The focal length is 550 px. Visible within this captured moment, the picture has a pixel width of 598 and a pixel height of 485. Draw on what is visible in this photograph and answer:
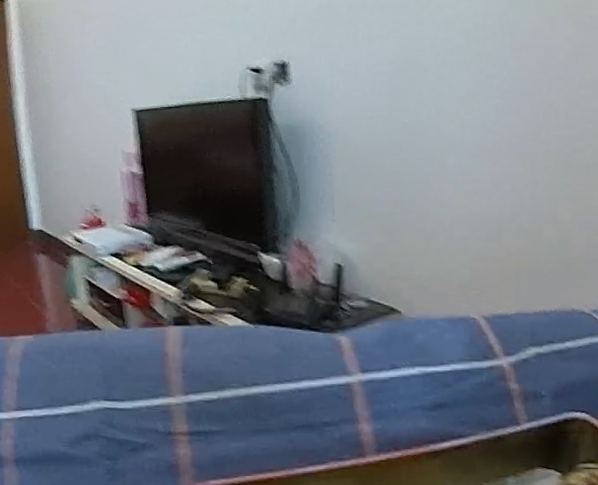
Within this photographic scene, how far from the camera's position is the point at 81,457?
0.229 metres

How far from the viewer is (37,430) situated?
0.765 feet

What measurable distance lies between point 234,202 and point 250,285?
0.986 feet

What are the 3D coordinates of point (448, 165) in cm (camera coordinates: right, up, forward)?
(35.0, 18.6, 122.6)

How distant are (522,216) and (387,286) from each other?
1.449 feet

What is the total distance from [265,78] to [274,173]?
33.0 cm

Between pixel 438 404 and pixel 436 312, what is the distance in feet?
3.561

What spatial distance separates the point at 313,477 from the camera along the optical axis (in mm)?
205

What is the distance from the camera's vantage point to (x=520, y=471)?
24.3 cm

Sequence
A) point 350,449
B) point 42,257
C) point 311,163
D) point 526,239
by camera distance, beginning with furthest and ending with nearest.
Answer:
point 42,257
point 311,163
point 526,239
point 350,449

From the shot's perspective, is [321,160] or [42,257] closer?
[321,160]

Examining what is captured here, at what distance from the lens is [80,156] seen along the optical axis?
9.836 feet

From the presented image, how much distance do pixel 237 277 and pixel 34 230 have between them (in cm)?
314.2

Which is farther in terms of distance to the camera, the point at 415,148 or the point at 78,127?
the point at 78,127

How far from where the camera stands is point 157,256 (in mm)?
1836

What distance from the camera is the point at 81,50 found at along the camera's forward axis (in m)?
2.755

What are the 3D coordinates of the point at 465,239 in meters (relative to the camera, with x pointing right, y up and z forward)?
(0.387, 0.017, 1.222)

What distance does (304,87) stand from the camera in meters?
1.541

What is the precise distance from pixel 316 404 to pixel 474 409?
0.280 feet

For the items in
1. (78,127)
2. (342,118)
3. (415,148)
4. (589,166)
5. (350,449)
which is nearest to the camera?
(350,449)

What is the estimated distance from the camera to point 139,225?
220.6 cm

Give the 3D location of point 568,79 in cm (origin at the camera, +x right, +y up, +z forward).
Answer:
(54.8, 34.4, 96.6)

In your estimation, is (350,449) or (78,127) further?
(78,127)
